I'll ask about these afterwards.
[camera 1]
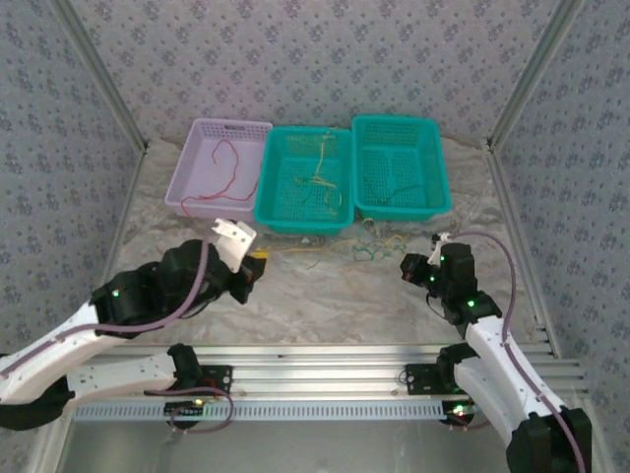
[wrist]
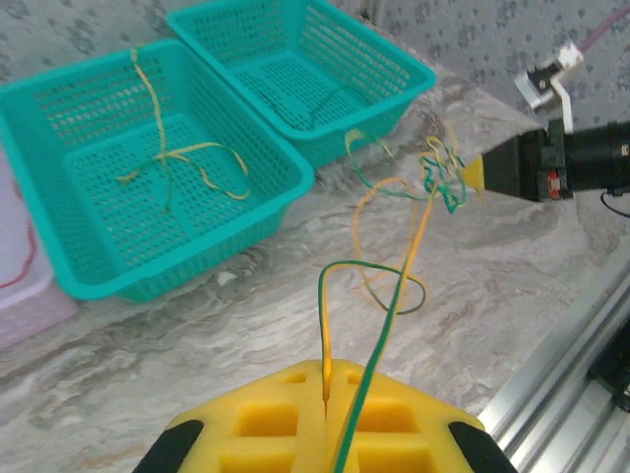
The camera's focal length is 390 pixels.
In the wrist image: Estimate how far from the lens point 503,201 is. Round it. around 56 cm
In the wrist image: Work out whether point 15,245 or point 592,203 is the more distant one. point 592,203
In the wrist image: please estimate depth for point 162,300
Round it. around 44 cm
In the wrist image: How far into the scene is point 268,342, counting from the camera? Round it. around 42 cm
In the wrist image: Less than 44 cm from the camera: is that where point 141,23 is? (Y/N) N
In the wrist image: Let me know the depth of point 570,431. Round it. around 38 cm
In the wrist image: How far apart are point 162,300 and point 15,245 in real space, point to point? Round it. around 20 cm
